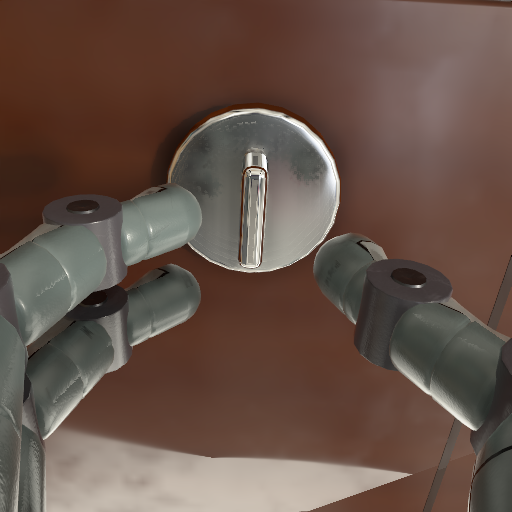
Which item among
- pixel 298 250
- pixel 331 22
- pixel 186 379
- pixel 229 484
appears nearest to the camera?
pixel 331 22

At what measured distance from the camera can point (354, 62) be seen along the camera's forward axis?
0.151 meters

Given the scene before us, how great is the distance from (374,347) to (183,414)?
0.142 meters

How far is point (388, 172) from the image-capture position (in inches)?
6.60

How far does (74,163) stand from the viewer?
0.549 ft

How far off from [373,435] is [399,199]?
119mm

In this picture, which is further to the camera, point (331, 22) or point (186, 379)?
point (186, 379)

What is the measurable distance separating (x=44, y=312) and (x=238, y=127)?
91mm

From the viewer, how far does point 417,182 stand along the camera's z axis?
0.169m

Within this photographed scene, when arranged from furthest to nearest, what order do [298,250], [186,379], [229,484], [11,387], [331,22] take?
[229,484]
[186,379]
[298,250]
[331,22]
[11,387]

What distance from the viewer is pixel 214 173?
0.160m

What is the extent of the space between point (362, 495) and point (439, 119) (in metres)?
0.191

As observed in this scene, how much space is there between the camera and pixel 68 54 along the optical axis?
0.151 meters

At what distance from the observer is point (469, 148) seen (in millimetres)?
164

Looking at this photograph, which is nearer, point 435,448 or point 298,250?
point 298,250

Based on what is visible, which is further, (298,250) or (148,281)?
(298,250)

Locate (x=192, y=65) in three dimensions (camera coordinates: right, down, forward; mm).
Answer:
(-20, -59, 152)

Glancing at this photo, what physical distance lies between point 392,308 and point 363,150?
3.15 inches

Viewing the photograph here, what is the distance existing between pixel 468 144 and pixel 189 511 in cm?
22.3

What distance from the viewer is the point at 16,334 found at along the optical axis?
0.237 feet

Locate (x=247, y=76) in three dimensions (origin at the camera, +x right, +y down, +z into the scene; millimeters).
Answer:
(-3, -57, 153)

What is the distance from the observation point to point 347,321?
0.198 m

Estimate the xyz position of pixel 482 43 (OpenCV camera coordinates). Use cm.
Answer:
(6.9, -6.5, 14.8)
